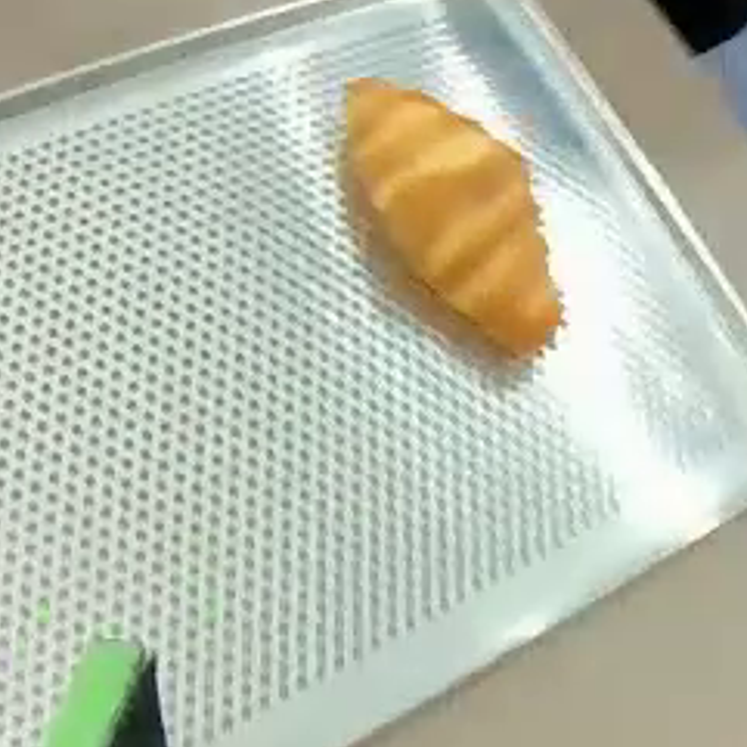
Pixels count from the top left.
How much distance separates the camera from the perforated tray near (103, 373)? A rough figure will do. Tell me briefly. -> About 0.44 m from the camera.
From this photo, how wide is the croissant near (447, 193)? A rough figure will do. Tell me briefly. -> Around 0.06 m across.
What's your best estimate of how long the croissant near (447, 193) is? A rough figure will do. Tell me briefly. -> I'd put the croissant near (447, 193) at 0.12 m.
